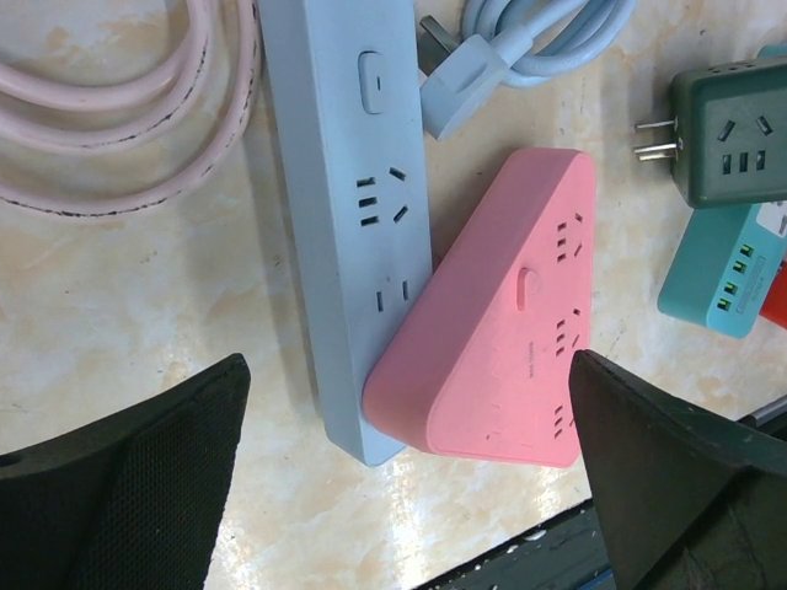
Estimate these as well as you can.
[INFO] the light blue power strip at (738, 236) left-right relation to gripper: right
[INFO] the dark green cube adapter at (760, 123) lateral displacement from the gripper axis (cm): right 14.5
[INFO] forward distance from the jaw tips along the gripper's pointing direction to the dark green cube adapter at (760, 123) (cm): 11.4
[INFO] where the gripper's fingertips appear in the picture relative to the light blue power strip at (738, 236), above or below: below
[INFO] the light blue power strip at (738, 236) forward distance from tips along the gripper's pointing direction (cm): 12.2
